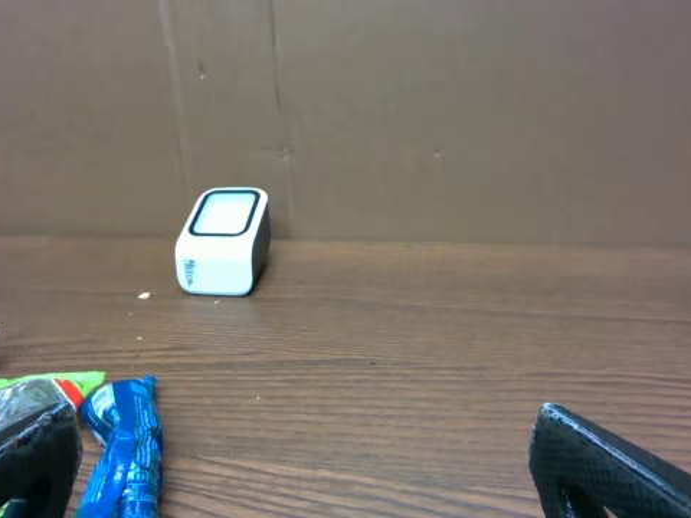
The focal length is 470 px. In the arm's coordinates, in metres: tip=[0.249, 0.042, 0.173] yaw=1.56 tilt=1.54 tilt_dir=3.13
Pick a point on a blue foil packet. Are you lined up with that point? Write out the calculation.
Blue foil packet: pixel (123, 494)
Where the gripper would land if lowered vertically: below the picture
Offset right in the picture: about -0.108 m
Offset up in the picture: about 0.098 m
Picture right, in the arm's axes = (cos(yaw), sin(yaw)) = (cos(1.56), sin(1.56)) = (0.011, 1.000)
Picture up, in the arm's axes = (-sin(yaw), cos(yaw)) = (-1.000, 0.011)
Move = offset right * picture right + offset up * picture up = -0.108 * (0.011, 1.000) + 0.098 * (-1.000, 0.011) = (-0.099, -0.107) m
New position = tip + move = (0.249, 0.042) + (-0.099, -0.107) = (0.150, -0.065) m
Distance to move = sqrt((-0.099)^2 + (-0.107)^2) = 0.146 m
Lined up (within 0.02 m)? 0.146 >= 0.02, so no
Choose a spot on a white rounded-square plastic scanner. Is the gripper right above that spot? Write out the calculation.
White rounded-square plastic scanner: pixel (225, 238)
Where the gripper would land if lowered vertically: below the picture
Offset right in the picture: about -0.098 m
Offset up in the picture: about 0.407 m
Picture right, in the arm's axes = (cos(yaw), sin(yaw)) = (cos(1.56), sin(1.56)) = (0.011, 1.000)
Picture up, in the arm's axes = (-sin(yaw), cos(yaw)) = (-1.000, 0.011)
Move = offset right * picture right + offset up * picture up = -0.098 * (0.011, 1.000) + 0.407 * (-1.000, 0.011) = (-0.408, -0.094) m
New position = tip + move = (0.249, 0.042) + (-0.408, -0.094) = (-0.159, -0.052) m
Distance to move = sqrt((-0.408)^2 + (-0.094)^2) = 0.419 m
Lined up (within 0.02 m)? 0.419 >= 0.02, so no
